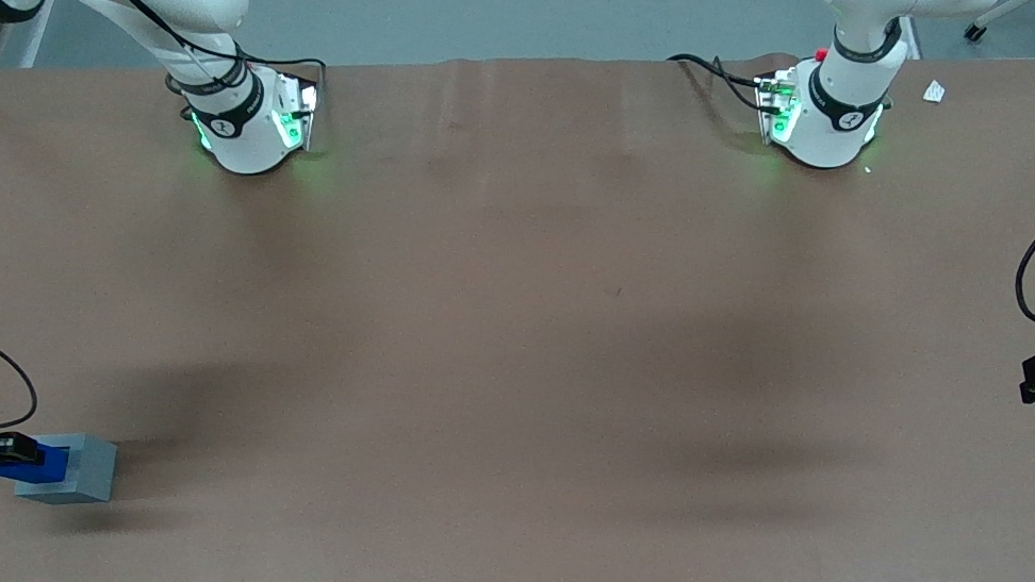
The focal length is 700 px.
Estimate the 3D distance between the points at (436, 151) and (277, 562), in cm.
76.9
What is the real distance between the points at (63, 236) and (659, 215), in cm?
106.7
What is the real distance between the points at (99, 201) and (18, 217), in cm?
14.6
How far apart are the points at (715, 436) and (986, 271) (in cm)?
56.8
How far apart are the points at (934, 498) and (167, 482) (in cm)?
118.1
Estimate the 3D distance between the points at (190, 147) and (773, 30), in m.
2.049
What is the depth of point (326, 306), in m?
1.201
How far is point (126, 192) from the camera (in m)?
1.293
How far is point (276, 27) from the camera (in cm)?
248.0
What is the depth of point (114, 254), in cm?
124.1
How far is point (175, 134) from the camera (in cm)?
133.0
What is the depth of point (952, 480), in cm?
107.0
